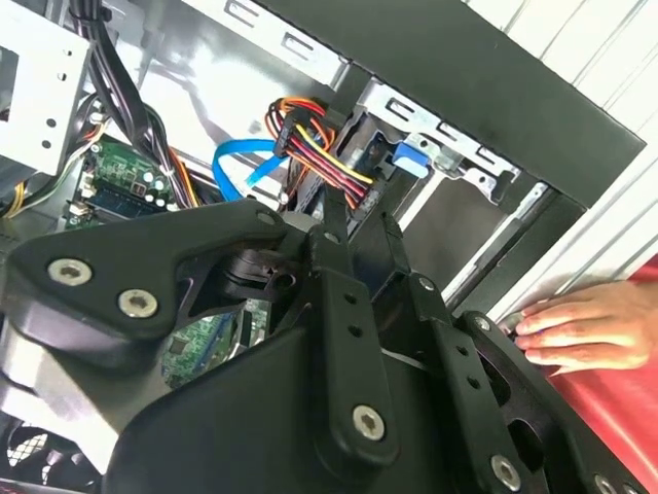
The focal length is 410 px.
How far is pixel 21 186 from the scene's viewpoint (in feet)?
0.988

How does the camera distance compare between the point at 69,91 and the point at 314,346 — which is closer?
the point at 314,346

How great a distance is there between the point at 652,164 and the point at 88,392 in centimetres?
47.5

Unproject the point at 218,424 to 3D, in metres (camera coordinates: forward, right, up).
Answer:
(0.062, -0.017, -0.027)

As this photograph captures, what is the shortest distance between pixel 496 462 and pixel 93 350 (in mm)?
70

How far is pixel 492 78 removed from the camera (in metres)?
0.157

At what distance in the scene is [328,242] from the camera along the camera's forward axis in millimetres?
121

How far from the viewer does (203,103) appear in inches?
12.62

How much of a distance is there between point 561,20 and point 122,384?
14.87 inches

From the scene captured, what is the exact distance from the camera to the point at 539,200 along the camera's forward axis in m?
0.192

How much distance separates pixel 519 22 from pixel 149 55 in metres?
0.268

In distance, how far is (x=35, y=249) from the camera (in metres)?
0.069

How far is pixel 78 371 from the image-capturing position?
0.066 metres

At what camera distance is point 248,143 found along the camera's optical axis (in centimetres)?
21.2

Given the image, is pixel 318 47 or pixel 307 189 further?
pixel 307 189

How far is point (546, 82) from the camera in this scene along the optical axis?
0.522 feet

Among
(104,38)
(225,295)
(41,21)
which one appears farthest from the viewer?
(104,38)

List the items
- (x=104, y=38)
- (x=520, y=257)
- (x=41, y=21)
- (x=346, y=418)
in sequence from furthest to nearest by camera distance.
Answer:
(x=520, y=257) → (x=104, y=38) → (x=41, y=21) → (x=346, y=418)

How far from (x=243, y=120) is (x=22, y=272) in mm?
286

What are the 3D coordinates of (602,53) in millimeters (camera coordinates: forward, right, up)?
(324, 222, 154)

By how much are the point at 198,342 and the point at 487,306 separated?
31.7 cm

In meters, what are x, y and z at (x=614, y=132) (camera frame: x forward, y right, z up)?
(0.172, 0.123, 0.048)

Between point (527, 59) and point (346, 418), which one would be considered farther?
point (527, 59)
